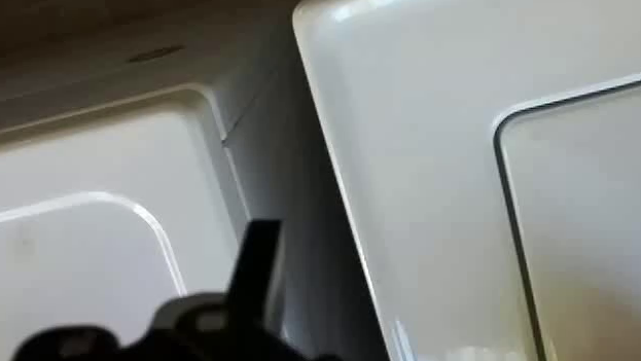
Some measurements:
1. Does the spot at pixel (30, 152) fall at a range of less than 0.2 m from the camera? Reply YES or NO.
NO
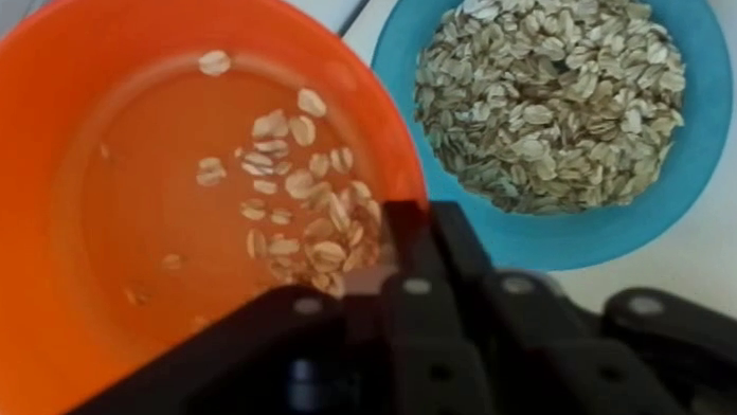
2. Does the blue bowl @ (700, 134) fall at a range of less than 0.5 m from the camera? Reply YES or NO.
YES
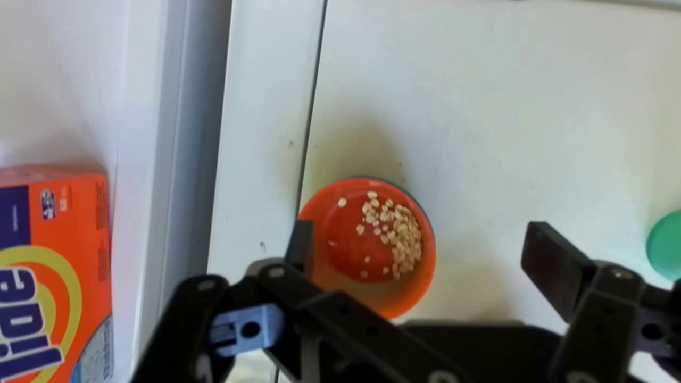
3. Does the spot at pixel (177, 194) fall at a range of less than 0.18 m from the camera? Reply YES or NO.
NO
